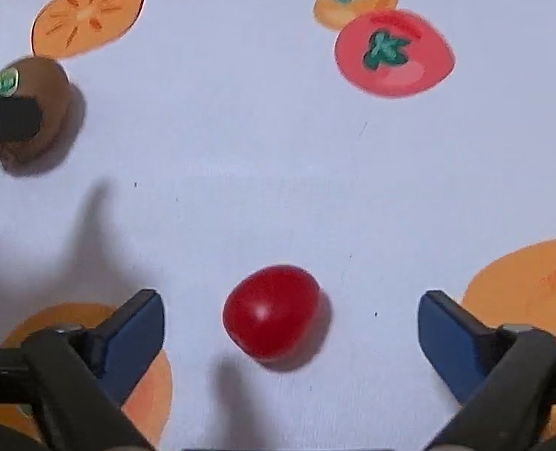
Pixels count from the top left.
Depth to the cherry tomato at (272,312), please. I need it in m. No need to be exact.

0.18 m from the camera.

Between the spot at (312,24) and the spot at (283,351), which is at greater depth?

It would be the spot at (312,24).

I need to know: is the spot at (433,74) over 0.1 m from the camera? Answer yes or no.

Yes.

